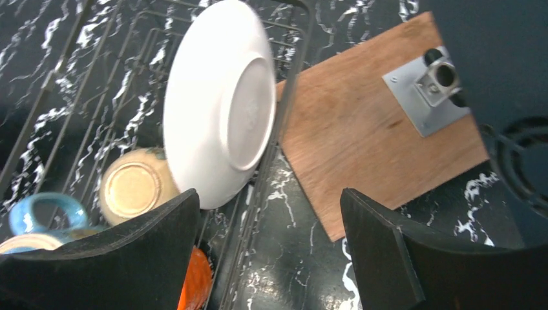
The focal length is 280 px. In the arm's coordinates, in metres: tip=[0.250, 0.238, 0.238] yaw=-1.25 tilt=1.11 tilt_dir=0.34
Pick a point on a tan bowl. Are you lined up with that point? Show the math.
Tan bowl: pixel (137, 185)
Going straight down, the gripper lands at: (278, 212)
Offset right in the picture ~ -0.144 m
Offset up in the picture ~ 0.026 m
Picture right, in the arm's axes = (cos(yaw), sin(yaw)) = (cos(-1.25), sin(-1.25)) = (0.315, -0.949)
Picture up, in the arm's axes = (-sin(yaw), cos(yaw)) = (0.949, 0.315)
Move = offset right * picture right + offset up * picture up = -0.144 * (0.315, -0.949) + 0.026 * (0.949, 0.315) = (-0.021, 0.145) m
New position = tip + move = (0.250, 0.238) + (-0.021, 0.145) = (0.229, 0.383) m
Distance to move = sqrt((-0.021)**2 + 0.145**2) = 0.147 m
Lined up (within 0.02 m)? 0.147 >= 0.02, so no
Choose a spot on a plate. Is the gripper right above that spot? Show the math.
Plate: pixel (220, 108)
Going straight down, the gripper lands at: (278, 212)
Offset right in the picture ~ -0.041 m
Offset up in the picture ~ 0.074 m
Picture right, in the arm's axes = (cos(yaw), sin(yaw)) = (cos(-1.25), sin(-1.25)) = (0.315, -0.949)
Picture up, in the arm's axes = (-sin(yaw), cos(yaw)) = (0.949, 0.315)
Move = offset right * picture right + offset up * picture up = -0.041 * (0.315, -0.949) + 0.074 * (0.949, 0.315) = (0.057, 0.062) m
New position = tip + move = (0.250, 0.238) + (0.057, 0.062) = (0.307, 0.300) m
Distance to move = sqrt(0.057**2 + 0.062**2) = 0.084 m
Lined up (within 0.02 m)? 0.084 >= 0.02, so no
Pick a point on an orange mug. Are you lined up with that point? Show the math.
Orange mug: pixel (196, 287)
Going straight down, the gripper lands at: (278, 212)
Offset right in the picture ~ -0.081 m
Offset up in the picture ~ -0.074 m
Picture right, in the arm's axes = (cos(yaw), sin(yaw)) = (cos(-1.25), sin(-1.25)) = (0.315, -0.949)
Picture up, in the arm's axes = (-sin(yaw), cos(yaw)) = (0.949, 0.315)
Move = offset right * picture right + offset up * picture up = -0.081 * (0.315, -0.949) + (-0.074) * (0.949, 0.315) = (-0.096, 0.054) m
New position = tip + move = (0.250, 0.238) + (-0.096, 0.054) = (0.154, 0.292) m
Distance to move = sqrt((-0.096)**2 + 0.054**2) = 0.110 m
Lined up (within 0.02 m)? 0.110 >= 0.02, so no
